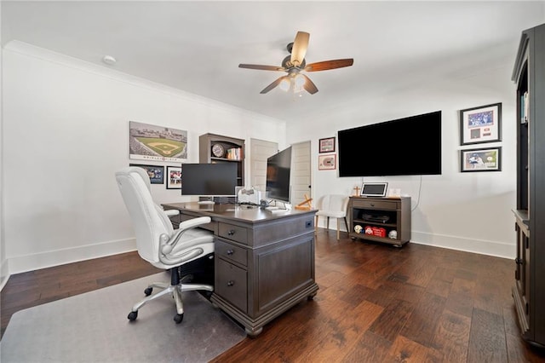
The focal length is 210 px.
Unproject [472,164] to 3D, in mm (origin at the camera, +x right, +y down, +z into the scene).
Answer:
(2901, -241, 3068)

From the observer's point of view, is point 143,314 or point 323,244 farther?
point 323,244

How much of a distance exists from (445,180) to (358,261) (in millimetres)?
1978

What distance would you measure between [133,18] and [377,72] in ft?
10.3

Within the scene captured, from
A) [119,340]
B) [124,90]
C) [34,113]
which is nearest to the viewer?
[119,340]

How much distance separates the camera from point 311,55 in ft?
8.84

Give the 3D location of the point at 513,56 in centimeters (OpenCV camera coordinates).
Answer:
(308, -160, 271)

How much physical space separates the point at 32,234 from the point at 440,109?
5862 mm

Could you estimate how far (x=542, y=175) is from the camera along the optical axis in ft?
4.03

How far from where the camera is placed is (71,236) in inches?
109

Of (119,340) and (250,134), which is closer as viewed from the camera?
(119,340)

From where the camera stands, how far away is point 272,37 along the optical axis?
7.72 feet

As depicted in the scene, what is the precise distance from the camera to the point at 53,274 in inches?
93.5

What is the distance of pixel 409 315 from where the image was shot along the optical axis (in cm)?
161

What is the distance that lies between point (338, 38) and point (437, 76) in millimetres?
2010

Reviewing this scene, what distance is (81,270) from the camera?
2494 mm

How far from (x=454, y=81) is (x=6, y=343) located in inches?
215

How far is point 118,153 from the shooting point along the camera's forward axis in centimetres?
314

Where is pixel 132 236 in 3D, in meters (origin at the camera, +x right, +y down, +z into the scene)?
(-2.15, 0.84, 3.25)

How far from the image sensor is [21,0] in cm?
186

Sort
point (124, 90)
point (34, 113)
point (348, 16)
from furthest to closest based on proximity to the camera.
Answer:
point (124, 90) → point (34, 113) → point (348, 16)

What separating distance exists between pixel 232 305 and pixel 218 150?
3139 mm

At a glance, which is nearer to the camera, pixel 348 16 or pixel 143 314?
pixel 143 314
